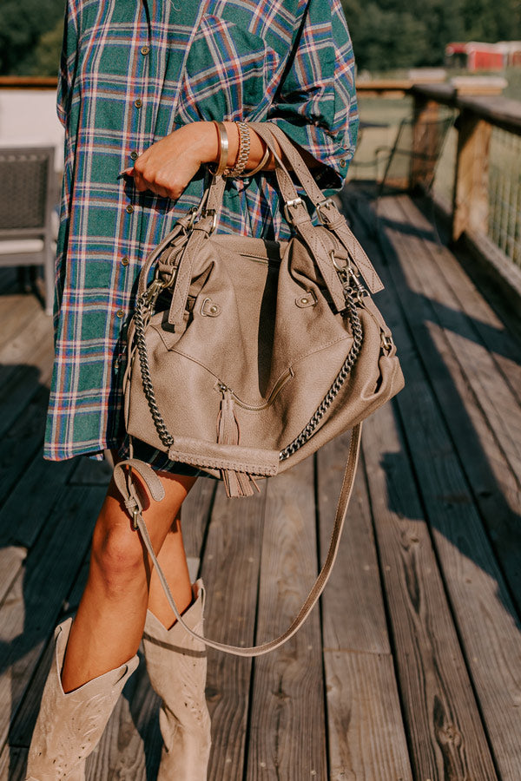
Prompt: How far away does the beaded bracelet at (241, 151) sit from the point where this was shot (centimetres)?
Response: 149.6 centimetres

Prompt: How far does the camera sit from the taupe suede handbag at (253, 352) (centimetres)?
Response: 153.3 centimetres

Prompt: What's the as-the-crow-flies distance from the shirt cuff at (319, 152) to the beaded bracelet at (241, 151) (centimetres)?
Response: 11.9 centimetres

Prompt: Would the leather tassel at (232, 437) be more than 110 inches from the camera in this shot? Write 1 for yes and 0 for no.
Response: 0

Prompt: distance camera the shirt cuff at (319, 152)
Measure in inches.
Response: 61.1 inches

